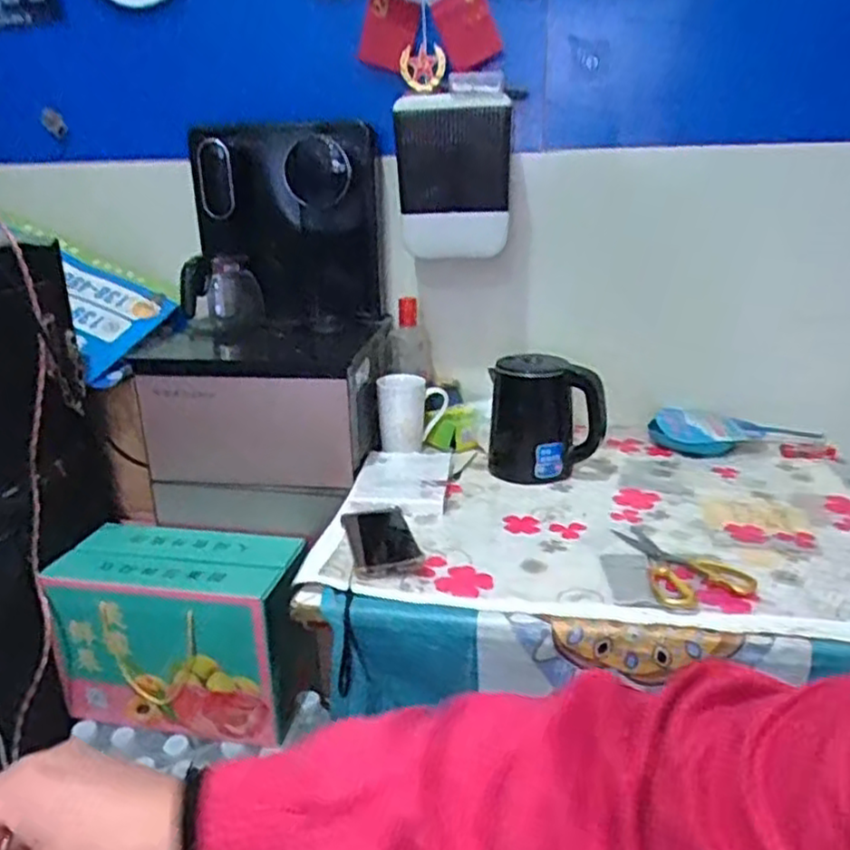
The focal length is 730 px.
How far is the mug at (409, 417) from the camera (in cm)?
118.5
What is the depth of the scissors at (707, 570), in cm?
84.0
